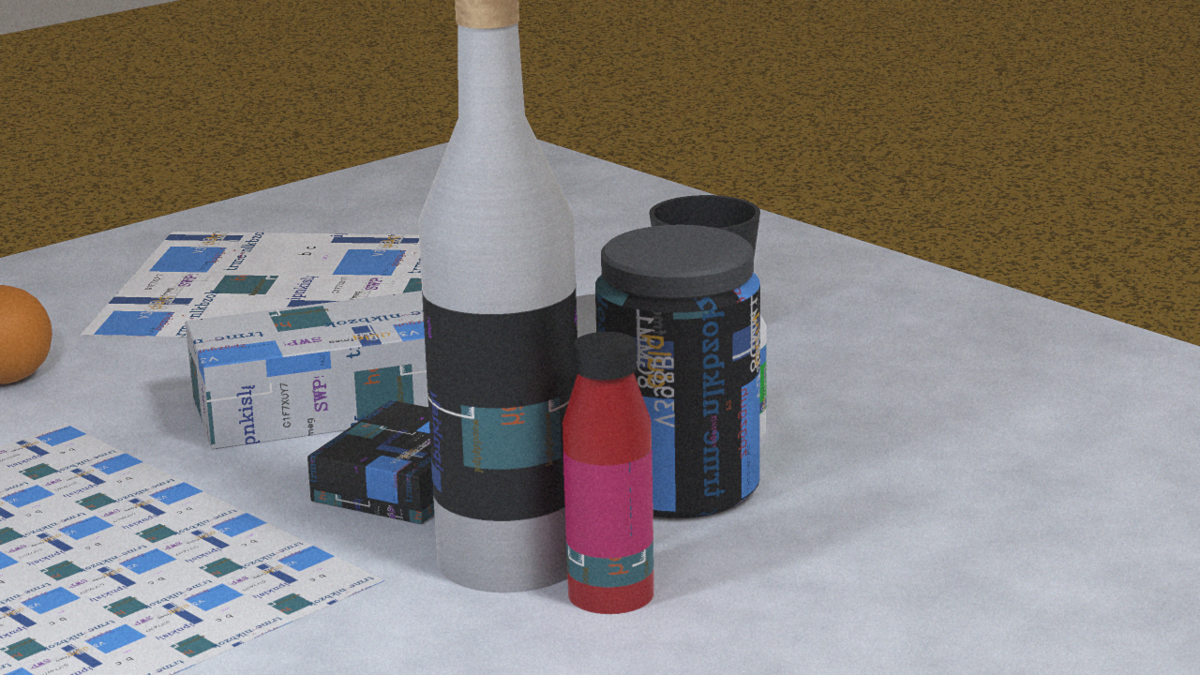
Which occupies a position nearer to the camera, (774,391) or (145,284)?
(774,391)

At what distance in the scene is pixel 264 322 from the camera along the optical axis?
1.371 metres

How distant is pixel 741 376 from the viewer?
3.957 ft

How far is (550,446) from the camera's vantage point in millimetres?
1132

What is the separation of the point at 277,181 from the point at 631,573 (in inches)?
147.95

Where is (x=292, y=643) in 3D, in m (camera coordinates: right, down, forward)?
(-0.149, 0.148, 1.109)

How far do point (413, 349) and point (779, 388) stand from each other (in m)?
0.225

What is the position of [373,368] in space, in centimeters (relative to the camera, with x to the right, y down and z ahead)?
(-13.2, 1.8, 133.8)

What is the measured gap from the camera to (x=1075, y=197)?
456.4 cm

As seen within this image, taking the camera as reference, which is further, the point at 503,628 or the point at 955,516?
the point at 955,516

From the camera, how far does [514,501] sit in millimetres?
1134

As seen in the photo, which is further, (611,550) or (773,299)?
(773,299)

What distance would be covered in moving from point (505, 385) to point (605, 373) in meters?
0.053

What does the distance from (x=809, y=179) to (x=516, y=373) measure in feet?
11.981

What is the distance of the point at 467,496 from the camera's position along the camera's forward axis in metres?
1.138

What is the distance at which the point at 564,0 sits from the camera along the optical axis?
6.275 meters

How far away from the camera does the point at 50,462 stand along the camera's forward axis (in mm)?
1314

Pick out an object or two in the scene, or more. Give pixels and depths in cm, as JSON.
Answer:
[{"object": "bottle", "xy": [497, 324], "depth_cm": 110.0}, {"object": "jar", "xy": [691, 358], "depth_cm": 118.8}]
